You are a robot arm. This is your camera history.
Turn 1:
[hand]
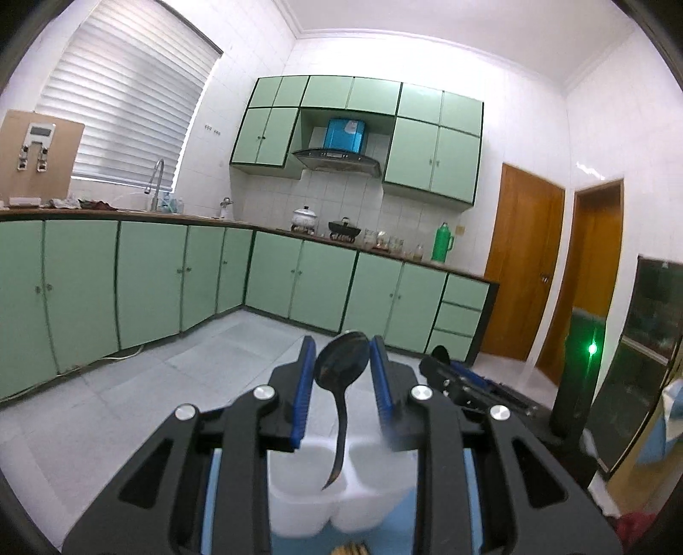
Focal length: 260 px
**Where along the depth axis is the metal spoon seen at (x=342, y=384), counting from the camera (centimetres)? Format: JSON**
{"estimate_cm": 12}

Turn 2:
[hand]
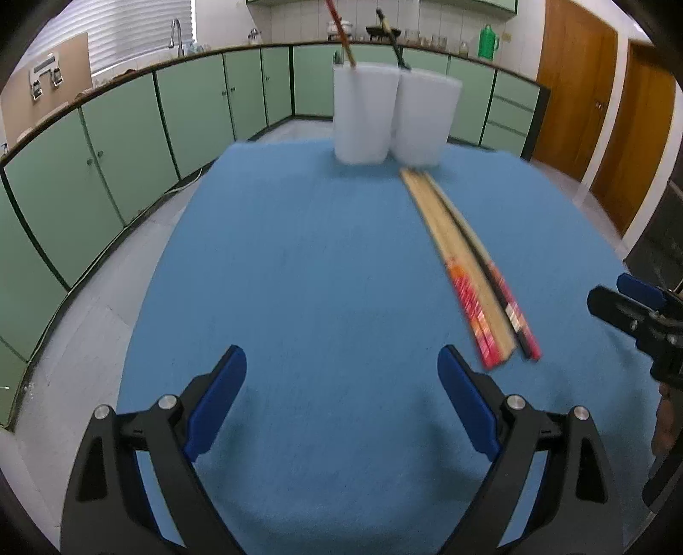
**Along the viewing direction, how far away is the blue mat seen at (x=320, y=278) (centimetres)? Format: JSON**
{"estimate_cm": 18}

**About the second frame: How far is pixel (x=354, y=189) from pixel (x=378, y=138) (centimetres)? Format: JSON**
{"estimate_cm": 8}

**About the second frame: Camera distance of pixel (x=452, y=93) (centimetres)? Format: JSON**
{"estimate_cm": 22}

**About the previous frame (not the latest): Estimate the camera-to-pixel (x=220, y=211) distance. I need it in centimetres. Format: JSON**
{"estimate_cm": 239}

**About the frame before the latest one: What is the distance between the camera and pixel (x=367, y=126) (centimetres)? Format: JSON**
{"estimate_cm": 229}

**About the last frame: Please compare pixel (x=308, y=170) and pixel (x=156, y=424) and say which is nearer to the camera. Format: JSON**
{"estimate": "pixel (x=156, y=424)"}

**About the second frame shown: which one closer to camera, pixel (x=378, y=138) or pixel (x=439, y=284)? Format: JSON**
{"estimate": "pixel (x=439, y=284)"}

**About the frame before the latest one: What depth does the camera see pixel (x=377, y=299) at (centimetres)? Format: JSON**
{"estimate_cm": 209}

